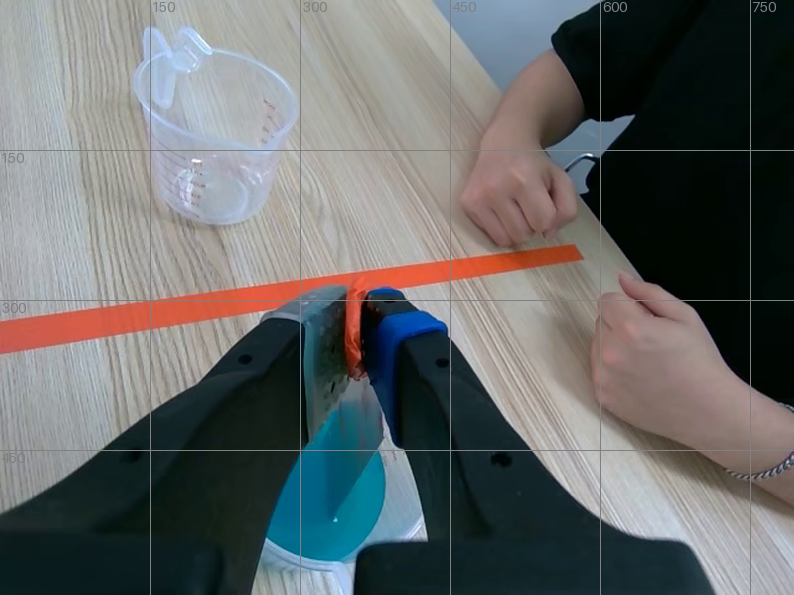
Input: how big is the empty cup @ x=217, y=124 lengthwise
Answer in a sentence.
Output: That's around 111 mm.
